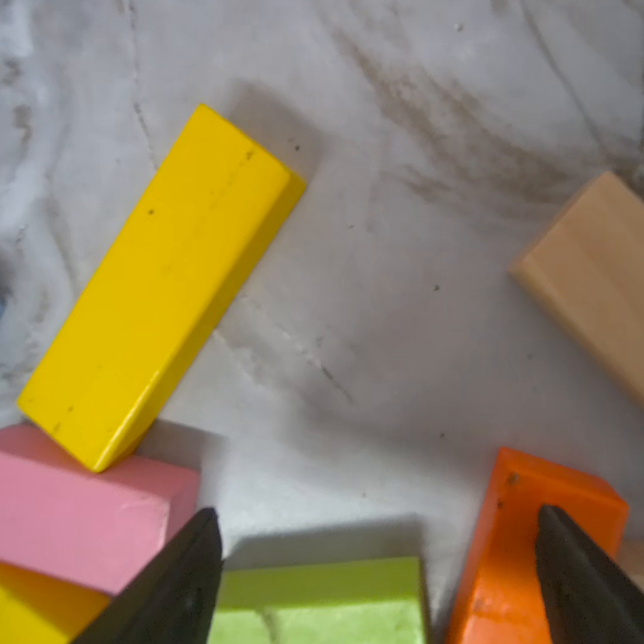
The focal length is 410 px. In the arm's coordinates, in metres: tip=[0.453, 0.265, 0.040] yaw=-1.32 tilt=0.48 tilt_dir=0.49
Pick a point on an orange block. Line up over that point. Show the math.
Orange block: at (502, 557)
Spot straight below the gripper: (392, 489)
Gap right in the picture ≈ 0.028 m
Gap up in the picture ≈ -0.008 m
Picture right, in the arm's axes = (cos(yaw), sin(yaw)) = (cos(-1.32), sin(-1.32)) = (0.248, -0.969)
Picture up, in the arm's axes = (-sin(yaw), cos(yaw)) = (0.969, 0.248)
Move = gap right × picture right + gap up × picture up = 0.028 × (0.248, -0.969) + (-0.008) × (0.969, 0.248) = (-0.001, -0.029) m
Goal = tip + move = (0.453, 0.265) + (-0.001, -0.029) = (0.452, 0.236) m
Length of the move = √((-0.001)² + (-0.029)²) = 0.029 m
Already lined up (within 0.02 m)? 0.029 ≥ 0.02, so no
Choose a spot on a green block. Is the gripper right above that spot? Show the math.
Green block: at (317, 611)
Spot straight below the gripper: (392, 489)
Gap right in the picture ≈ -0.018 m
Gap up in the picture ≈ -0.024 m
Picture right, in the arm's axes = (cos(yaw), sin(yaw)) = (cos(-1.32), sin(-1.32)) = (0.248, -0.969)
Picture up, in the arm's axes = (-sin(yaw), cos(yaw)) = (0.969, 0.248)
Move = gap right × picture right + gap up × picture up = -0.018 × (0.248, -0.969) + (-0.024) × (0.969, 0.248) = (-0.028, 0.011) m
Goal = tip + move = (0.453, 0.265) + (-0.028, 0.011) = (0.425, 0.276) m
Length of the move = √((-0.028)² + 0.011²) = 0.030 m
Lined up (within 0.02 m)? 0.030 ≥ 0.02, so no
